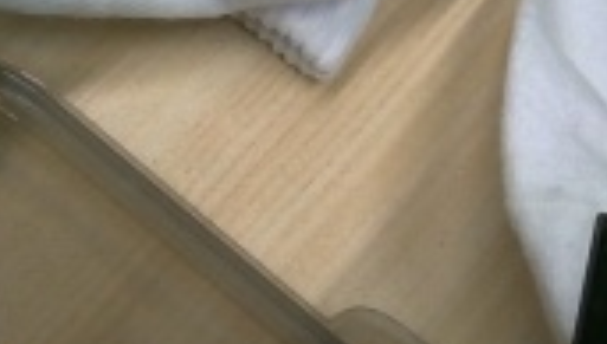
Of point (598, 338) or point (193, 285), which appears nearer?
point (598, 338)

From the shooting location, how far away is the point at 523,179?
0.148 meters

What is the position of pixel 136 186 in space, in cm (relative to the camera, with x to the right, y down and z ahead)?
(-2.9, 0.3, 13.3)

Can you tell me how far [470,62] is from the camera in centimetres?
15.7

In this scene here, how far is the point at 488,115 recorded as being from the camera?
0.154m

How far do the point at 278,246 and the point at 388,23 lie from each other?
0.051 m

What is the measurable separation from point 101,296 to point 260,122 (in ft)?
0.141

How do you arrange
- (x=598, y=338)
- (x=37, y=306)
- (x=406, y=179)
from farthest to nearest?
1. (x=406, y=179)
2. (x=37, y=306)
3. (x=598, y=338)

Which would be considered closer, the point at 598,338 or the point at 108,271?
the point at 598,338

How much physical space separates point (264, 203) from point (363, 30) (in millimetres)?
41

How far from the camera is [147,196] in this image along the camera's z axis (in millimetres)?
133

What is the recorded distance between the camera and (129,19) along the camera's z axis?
144mm

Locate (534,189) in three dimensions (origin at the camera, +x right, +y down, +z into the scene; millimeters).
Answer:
(42, 4, 147)

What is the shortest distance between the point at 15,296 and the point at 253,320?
40 mm

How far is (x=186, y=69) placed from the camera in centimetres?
14.3

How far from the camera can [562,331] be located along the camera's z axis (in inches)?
5.49

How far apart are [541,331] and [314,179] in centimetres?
5.0

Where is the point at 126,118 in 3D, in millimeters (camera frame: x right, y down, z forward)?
(-32, -9, 137)

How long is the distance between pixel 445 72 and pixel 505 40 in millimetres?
15

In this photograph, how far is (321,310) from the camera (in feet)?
0.439

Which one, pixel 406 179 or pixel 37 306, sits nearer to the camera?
pixel 37 306

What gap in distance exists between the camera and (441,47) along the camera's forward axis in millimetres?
157

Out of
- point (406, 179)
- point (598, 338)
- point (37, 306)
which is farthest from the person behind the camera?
point (406, 179)
